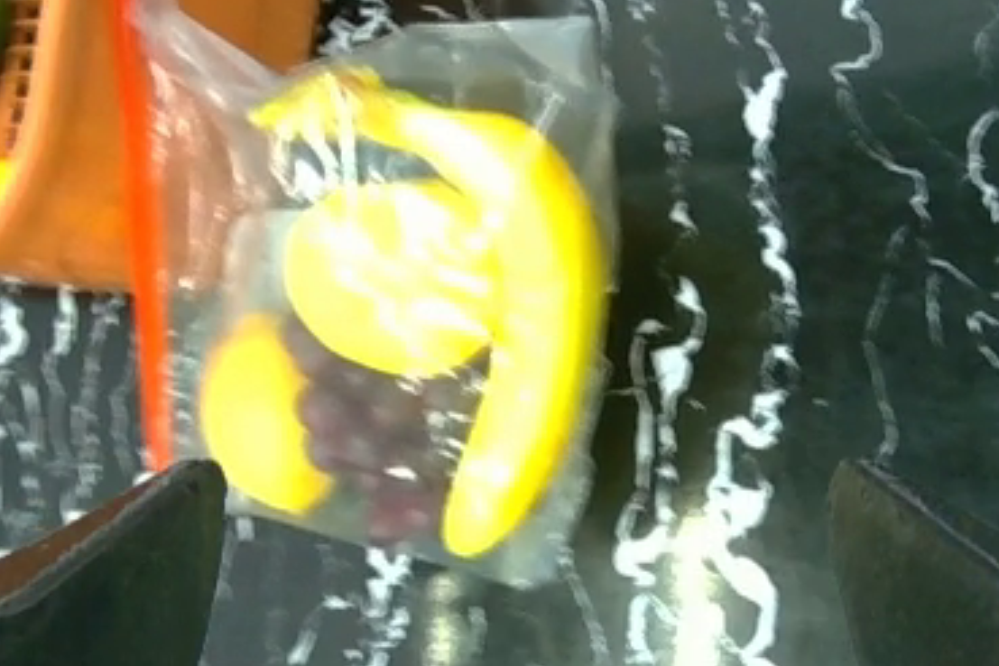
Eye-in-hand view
Input: To center the gripper on the bag at <404, 323>, go left or right?
Output: Left, as far as I can tell.
Input: Along the approach direction, how far must the gripper still advance to reach the bag at <404, 323>? Roughly is fine.
Output: The bag at <404, 323>: 16 centimeters.
